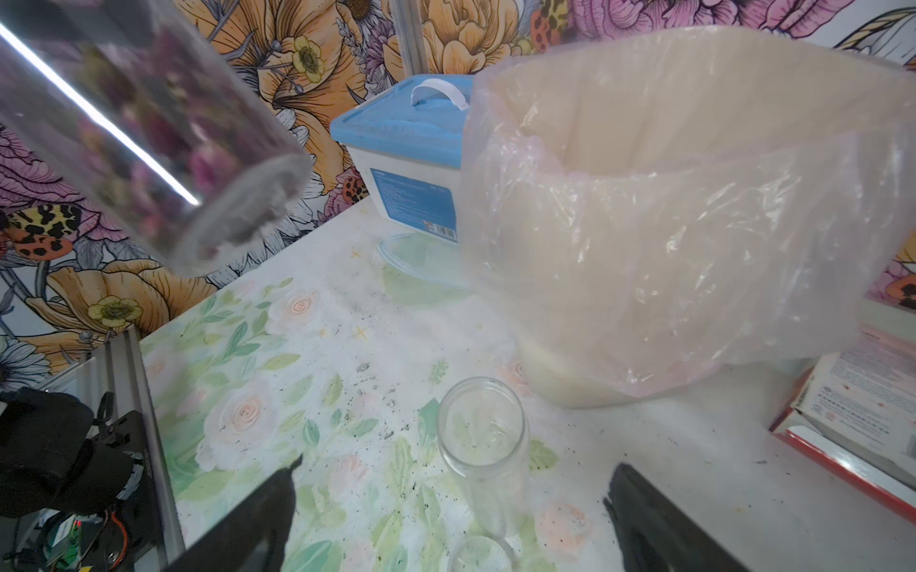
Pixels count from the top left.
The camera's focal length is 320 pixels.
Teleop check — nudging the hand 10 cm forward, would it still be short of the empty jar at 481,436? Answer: no
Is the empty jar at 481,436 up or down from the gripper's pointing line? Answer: down
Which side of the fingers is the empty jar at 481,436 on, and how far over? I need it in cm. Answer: right: 1.7 cm
